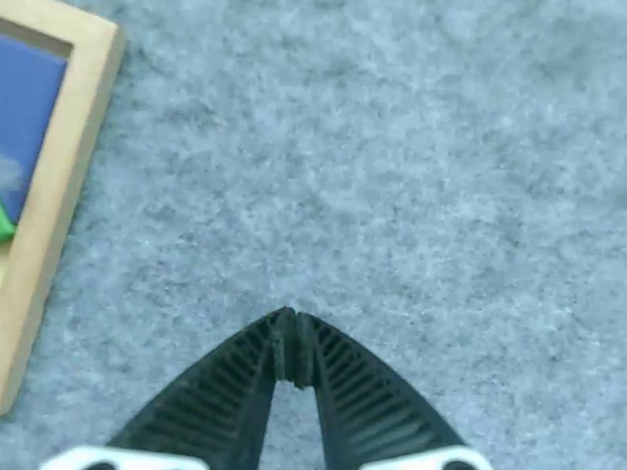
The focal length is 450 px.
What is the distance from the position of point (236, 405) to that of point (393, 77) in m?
0.101

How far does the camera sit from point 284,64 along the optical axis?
0.446ft

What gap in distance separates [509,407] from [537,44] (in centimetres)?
11.2

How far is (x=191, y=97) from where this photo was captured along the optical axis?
13.7 cm

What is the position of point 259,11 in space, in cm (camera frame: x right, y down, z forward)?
(-1.6, -6.6, 13.5)

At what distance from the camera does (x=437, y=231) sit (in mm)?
138

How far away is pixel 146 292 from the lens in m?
0.142

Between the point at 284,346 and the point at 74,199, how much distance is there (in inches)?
3.10

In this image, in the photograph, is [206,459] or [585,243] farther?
[585,243]

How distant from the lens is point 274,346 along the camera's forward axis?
11.1 cm

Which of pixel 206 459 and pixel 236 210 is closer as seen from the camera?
pixel 206 459

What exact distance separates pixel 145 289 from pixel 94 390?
1.43 inches

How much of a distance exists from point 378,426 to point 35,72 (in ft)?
0.427

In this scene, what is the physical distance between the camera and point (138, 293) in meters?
0.142

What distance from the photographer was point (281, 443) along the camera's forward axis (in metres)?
0.144

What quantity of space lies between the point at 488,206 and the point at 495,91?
0.035 m

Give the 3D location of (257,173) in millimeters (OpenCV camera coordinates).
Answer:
(-17, -19, 138)

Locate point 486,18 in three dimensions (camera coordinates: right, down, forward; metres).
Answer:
(0.051, -0.064, 0.134)

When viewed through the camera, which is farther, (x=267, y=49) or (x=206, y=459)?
(x=267, y=49)

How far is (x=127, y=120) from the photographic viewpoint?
138mm

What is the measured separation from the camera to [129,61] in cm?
13.7
